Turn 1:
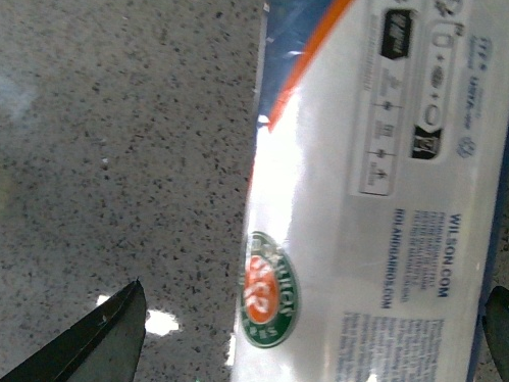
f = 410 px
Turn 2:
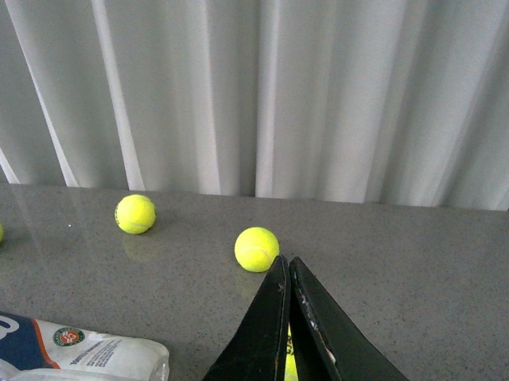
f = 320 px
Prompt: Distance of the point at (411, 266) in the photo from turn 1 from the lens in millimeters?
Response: The depth is 81 millimetres.

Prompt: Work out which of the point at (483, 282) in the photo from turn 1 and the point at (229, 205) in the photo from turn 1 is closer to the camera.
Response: Looks like the point at (483, 282) in the photo from turn 1.

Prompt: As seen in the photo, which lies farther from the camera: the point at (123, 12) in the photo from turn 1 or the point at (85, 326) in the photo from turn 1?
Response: Farther: the point at (123, 12) in the photo from turn 1

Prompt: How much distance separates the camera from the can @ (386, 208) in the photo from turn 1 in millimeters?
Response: Roughly 80 millimetres from the viewpoint.

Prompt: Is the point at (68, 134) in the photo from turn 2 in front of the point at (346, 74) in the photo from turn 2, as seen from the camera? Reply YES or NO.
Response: NO

